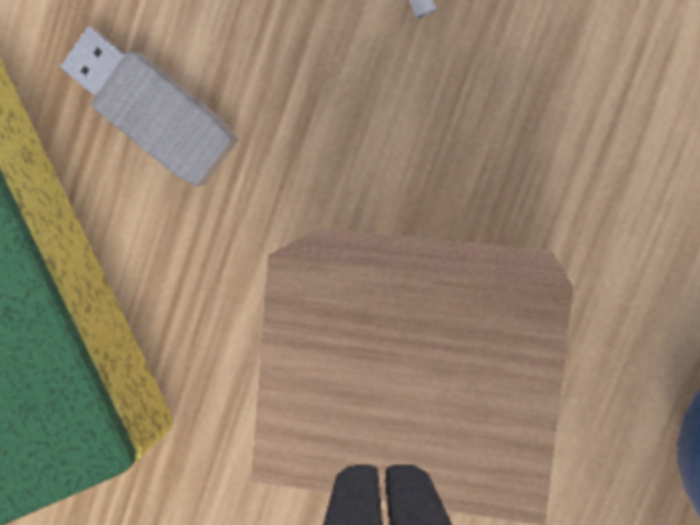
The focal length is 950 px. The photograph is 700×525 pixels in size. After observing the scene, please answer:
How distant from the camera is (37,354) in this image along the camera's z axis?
0.670 ft

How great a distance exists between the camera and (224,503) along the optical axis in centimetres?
23.7

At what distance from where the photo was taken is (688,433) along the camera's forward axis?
0.19 meters

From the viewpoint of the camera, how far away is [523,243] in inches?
8.61

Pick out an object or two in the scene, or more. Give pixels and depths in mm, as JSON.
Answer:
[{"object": "USB stick", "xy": [150, 108], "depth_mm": 218}, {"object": "block", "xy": [414, 366], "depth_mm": 170}]

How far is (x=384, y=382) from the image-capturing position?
0.560 feet

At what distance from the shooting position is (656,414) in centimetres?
21.9

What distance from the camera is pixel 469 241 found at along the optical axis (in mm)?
220

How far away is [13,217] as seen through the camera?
20.2cm
